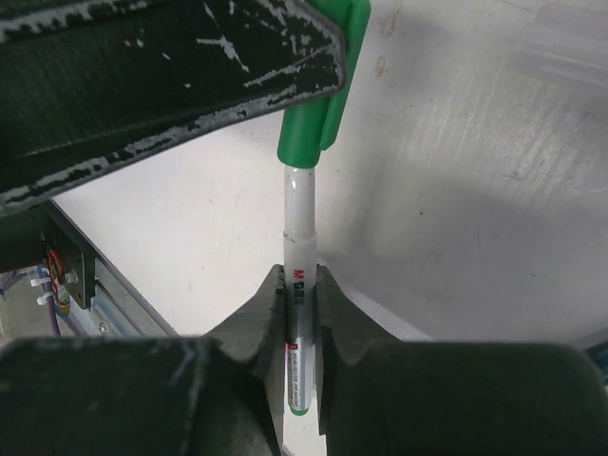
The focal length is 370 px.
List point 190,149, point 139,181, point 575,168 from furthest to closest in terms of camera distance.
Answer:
point 139,181
point 190,149
point 575,168

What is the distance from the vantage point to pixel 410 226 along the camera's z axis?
0.413 feet

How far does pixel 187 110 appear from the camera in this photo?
69 millimetres

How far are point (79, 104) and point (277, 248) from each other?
114 mm

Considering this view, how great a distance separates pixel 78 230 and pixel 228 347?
12.83 inches

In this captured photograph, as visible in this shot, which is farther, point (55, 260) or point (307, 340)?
point (55, 260)

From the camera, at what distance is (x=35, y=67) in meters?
0.06

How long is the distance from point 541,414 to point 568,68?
94mm

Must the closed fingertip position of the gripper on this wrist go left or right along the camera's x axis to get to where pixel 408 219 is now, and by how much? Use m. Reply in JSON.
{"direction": "right", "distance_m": 0.036}

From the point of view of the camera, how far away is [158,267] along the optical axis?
24.7cm

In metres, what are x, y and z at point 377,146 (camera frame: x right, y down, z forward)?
(0.025, -0.029, 0.128)

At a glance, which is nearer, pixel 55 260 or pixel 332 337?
pixel 332 337

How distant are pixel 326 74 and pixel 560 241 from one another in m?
0.08

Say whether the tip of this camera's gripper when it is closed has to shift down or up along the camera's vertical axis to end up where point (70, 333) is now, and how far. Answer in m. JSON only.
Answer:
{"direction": "down", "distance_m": 0.099}

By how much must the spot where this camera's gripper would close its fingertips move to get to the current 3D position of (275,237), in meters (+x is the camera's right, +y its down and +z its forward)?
(-0.012, -0.014, 0.020)

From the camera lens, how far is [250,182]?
0.17 m

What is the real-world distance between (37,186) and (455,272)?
11.2 cm

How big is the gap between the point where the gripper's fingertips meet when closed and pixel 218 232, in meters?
0.07

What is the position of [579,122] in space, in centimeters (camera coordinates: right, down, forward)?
(6.8, -2.7, 9.1)

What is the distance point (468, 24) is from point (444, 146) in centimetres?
3.4

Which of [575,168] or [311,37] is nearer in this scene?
[311,37]

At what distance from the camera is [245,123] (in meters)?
0.17

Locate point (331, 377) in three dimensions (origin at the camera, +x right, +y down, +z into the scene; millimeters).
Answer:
(4, 25, 62)

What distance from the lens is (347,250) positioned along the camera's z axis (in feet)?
0.47

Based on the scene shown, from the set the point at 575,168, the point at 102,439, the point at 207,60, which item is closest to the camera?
the point at 102,439

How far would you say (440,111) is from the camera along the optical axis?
0.368 feet

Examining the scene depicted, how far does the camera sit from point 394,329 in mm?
138
